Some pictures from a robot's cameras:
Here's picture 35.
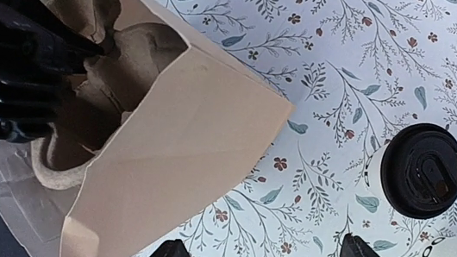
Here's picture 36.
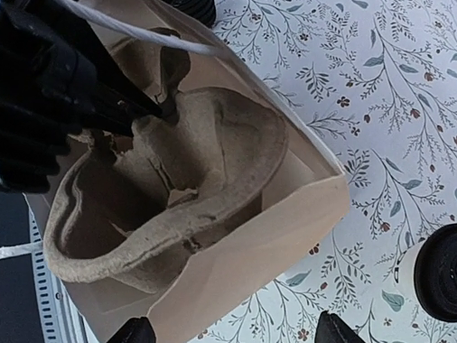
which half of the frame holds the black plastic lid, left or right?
right
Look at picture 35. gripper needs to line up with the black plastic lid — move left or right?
right
